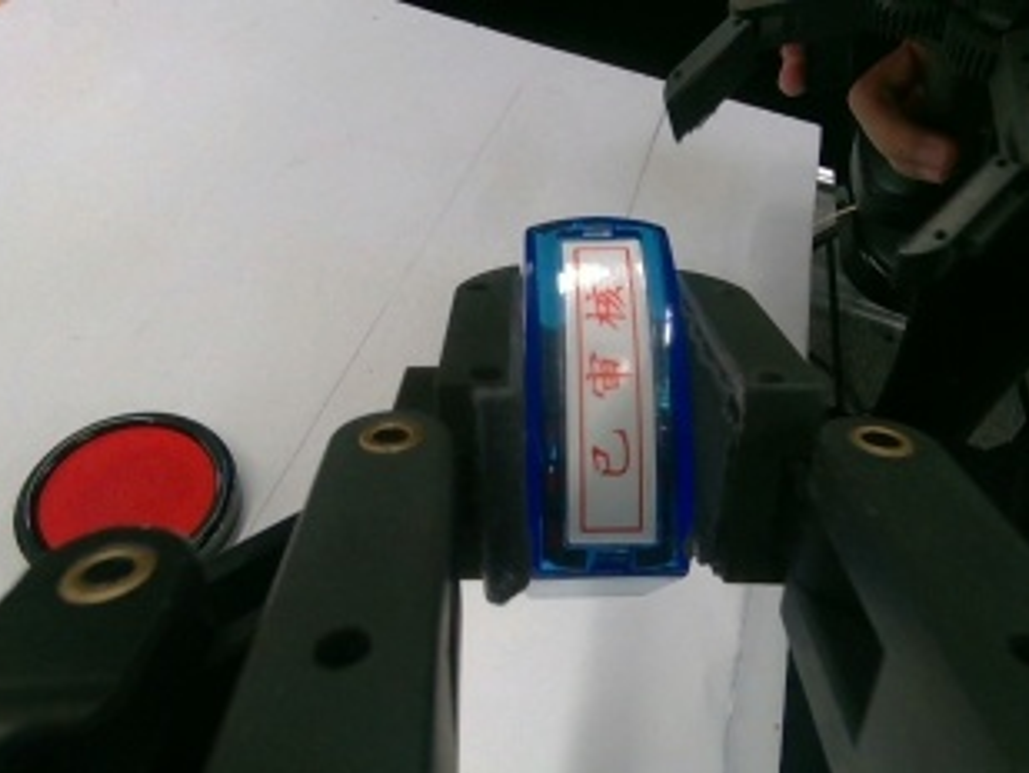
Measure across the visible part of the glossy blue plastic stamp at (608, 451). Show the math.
Actual size ≈ 5.5 cm
Opposite edges: (602, 217), (613, 590)
Apparent size = √((613 - 602)² + (590 - 217)²) = 373 px
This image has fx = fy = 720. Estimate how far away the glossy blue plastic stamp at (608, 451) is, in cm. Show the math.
Distance = focal length × actual size / apparent size = 720 × 5.5 / 373 = 10.6 cm
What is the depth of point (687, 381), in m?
0.101
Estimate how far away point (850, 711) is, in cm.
7.0
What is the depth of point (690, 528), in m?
0.100
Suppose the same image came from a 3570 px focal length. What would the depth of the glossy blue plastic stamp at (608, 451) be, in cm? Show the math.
Distance = focal length × actual size / apparent size = 3570 × 5.5 / 373 = 52.6 cm
